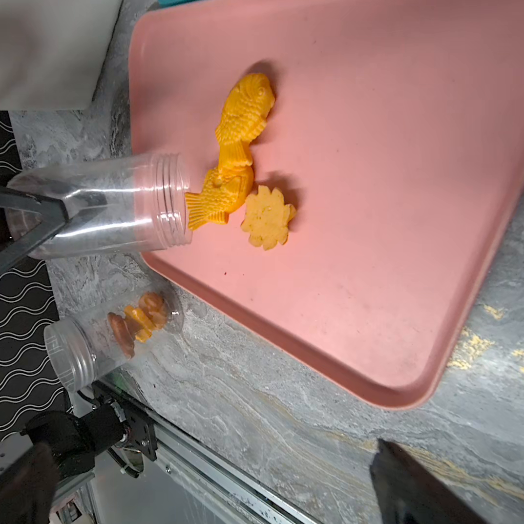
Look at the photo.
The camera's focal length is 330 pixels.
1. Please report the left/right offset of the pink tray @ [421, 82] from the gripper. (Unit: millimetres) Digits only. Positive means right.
101
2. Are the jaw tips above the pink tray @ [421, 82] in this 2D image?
no
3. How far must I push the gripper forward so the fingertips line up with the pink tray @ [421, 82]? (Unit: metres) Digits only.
0.124
